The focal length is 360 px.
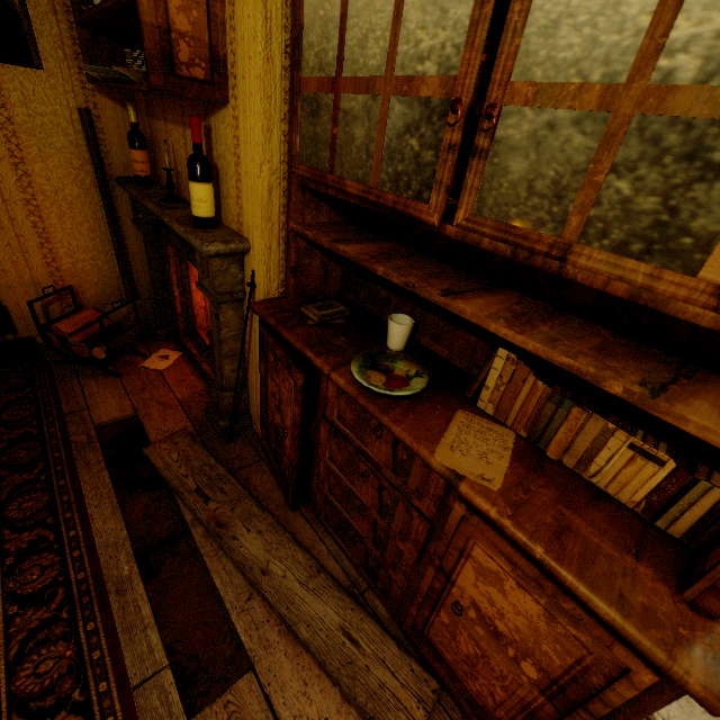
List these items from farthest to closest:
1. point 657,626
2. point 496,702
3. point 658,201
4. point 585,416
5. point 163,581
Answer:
point 163,581 > point 496,702 > point 585,416 > point 657,626 > point 658,201

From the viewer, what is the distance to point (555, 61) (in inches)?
28.8

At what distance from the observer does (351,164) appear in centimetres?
120

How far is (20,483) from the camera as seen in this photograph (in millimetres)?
1836

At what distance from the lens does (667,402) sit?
0.75 meters

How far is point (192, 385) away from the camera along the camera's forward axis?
2.67 metres

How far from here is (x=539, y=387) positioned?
44.1 inches

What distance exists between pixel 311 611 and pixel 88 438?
1657mm

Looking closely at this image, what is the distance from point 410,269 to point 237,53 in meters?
1.09

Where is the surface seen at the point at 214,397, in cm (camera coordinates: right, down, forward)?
(-94, 24, 231)

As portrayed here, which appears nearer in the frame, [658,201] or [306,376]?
[658,201]

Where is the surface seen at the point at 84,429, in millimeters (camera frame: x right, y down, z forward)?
(-1676, 422, 2193)

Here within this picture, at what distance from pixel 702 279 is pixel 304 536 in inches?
70.7

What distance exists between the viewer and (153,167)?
2596 mm

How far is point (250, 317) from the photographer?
1.96m

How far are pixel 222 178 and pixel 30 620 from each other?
202 centimetres

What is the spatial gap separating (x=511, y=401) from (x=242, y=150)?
150 centimetres

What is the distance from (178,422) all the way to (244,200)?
1477mm

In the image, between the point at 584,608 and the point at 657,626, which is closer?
the point at 657,626

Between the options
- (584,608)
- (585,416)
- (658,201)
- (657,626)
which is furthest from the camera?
(585,416)

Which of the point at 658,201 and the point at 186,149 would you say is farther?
the point at 186,149

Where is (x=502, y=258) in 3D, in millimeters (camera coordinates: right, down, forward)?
(517, -370, 1307)

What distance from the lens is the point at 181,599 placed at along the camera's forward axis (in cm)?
153
